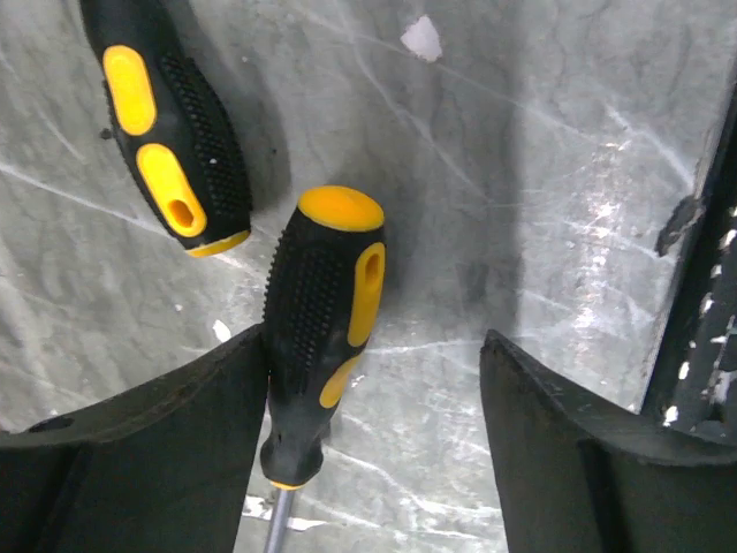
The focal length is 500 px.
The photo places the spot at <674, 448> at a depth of 63mm.
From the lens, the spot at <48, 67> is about 137mm away.
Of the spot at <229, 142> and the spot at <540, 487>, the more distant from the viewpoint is the spot at <229, 142>.
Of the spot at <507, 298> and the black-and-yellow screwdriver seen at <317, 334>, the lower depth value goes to the black-and-yellow screwdriver seen at <317, 334>.
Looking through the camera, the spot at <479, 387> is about 158mm away.
